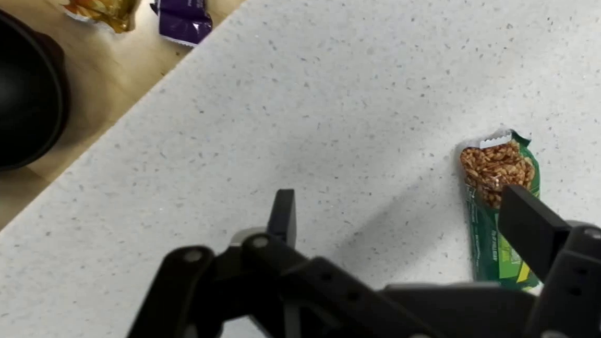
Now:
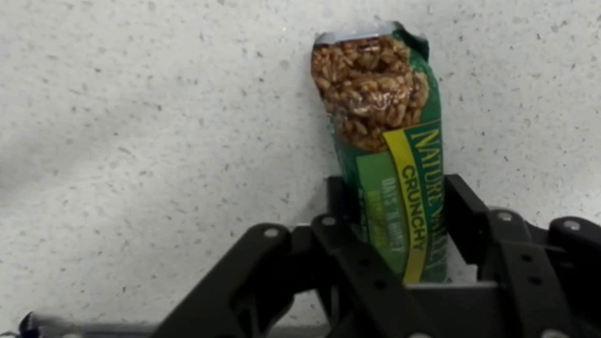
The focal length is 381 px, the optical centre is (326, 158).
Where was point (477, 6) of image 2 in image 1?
[560, 109]
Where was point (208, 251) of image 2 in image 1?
[391, 275]
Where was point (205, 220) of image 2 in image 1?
[391, 256]
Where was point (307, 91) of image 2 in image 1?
[458, 171]
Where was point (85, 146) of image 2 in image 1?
[323, 222]
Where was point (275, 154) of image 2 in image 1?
[436, 211]
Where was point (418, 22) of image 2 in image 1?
[525, 123]
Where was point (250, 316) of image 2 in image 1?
on the gripper
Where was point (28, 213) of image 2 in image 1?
hidden
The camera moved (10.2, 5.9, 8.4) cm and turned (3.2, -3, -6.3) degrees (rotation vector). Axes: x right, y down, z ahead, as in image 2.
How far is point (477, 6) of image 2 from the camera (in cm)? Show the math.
In image 1: (560, 109)
Lens distortion: small
Without the rotation = (560, 109) rotated by (-3.2, 3, 6.3) degrees = (590, 157)
Disparity in y = 157 - 6 = 151 px
Pixels from centre = 157 - 158 = -1 px
Depth = (focal length * move down - pixels from centre * move ahead) / disparity = (381 * 5.9 - (-1) * 8.4) / 151 = (2247.9 - (-8.4)) / 151 = 2256.3 / 151 = 14.9 cm
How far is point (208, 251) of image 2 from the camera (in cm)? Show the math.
In image 1: (391, 275)
Lens distortion: small
Without the rotation = (391, 275) rotated by (-3.2, 3, 6.3) degrees = (398, 308)
Disparity in x = 398 - 208 = 190 px
Pixels from centre = 398 - 326 = 72 px
Depth = (focal length * move right - pixels from centre * move ahead) / disparity = (381 * 10.2 - 72 * 8.4) / 190 = (3886.2 - 604.8) / 190 = 3281.4 / 190 = 17.3 cm
